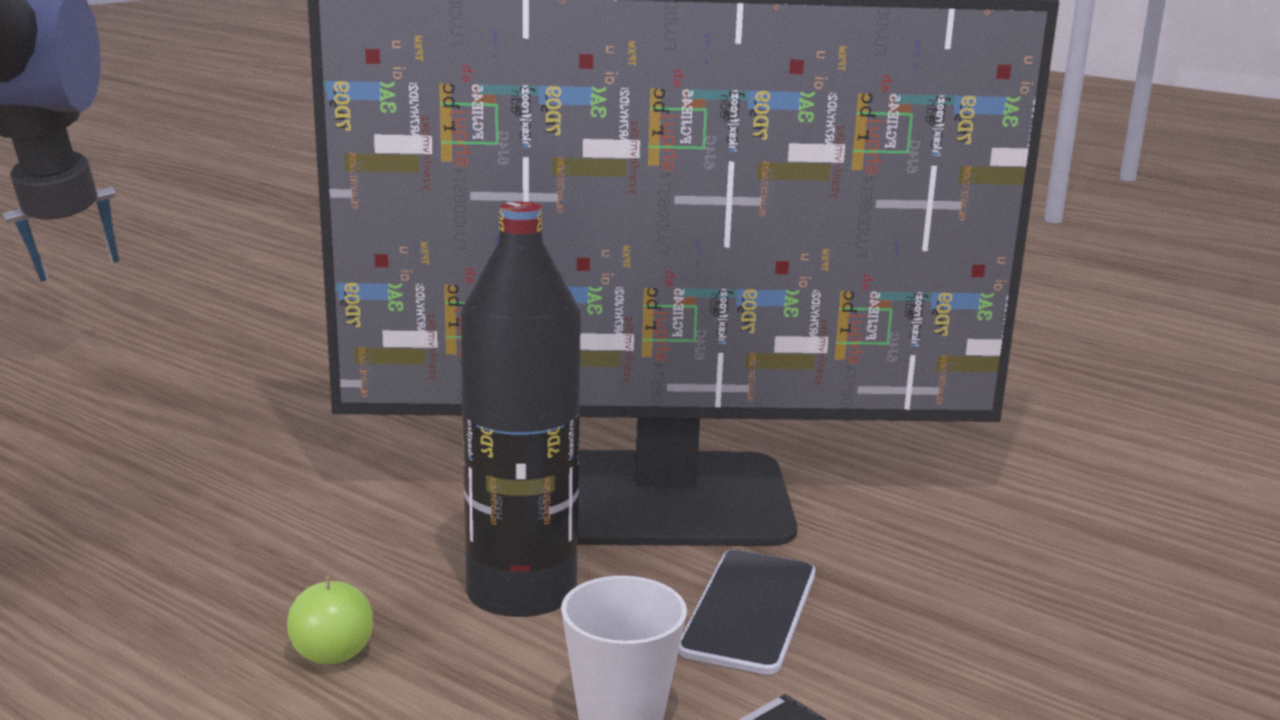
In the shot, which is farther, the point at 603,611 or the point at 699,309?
the point at 699,309

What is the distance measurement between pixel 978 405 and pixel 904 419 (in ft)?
0.217

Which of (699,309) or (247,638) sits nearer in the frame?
(247,638)

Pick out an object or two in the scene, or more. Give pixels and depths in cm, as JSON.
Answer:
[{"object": "bottle", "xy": [520, 424], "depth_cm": 96.2}, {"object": "phone", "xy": [748, 612], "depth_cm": 102.2}]

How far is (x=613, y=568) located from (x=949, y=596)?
0.889 feet

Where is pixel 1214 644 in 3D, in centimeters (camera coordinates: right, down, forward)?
(43.7, 21.6, 101.5)

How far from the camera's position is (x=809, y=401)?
46.22 inches

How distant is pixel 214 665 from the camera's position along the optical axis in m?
0.951

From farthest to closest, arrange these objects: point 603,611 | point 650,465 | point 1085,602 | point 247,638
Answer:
point 650,465 > point 1085,602 > point 247,638 > point 603,611

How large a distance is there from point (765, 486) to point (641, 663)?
391mm

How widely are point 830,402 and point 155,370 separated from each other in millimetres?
751

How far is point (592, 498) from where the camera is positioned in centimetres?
118.6

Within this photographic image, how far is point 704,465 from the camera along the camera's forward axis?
125.5 centimetres

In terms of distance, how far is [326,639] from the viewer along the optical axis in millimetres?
928

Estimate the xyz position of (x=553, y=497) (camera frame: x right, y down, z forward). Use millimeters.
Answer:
(-64, 102, 994)

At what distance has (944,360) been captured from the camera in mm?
1165

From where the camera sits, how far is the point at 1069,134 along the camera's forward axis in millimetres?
2092

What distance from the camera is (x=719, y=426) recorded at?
1363 millimetres
